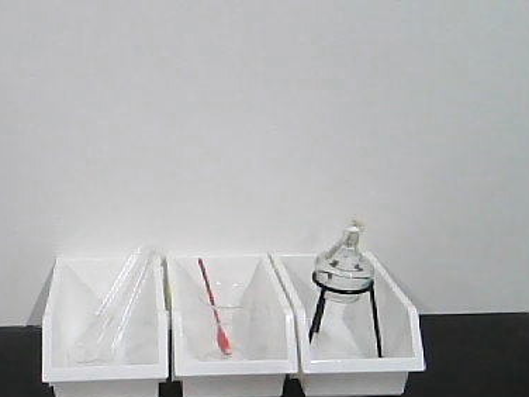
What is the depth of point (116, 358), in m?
0.975
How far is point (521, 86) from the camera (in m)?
0.971
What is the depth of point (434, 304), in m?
1.104
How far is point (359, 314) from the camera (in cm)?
105.6
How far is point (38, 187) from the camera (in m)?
0.975
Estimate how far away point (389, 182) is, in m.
1.014
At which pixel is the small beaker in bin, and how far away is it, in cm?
(225, 323), 99.7 cm
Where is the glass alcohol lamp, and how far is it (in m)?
(345, 263), 0.917 m
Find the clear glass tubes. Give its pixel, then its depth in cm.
(111, 300), 103.4 cm
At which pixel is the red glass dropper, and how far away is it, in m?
(222, 337), 0.984 m
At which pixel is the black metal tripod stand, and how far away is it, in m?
(317, 318), 1.051 m
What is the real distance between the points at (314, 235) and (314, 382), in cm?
25.2
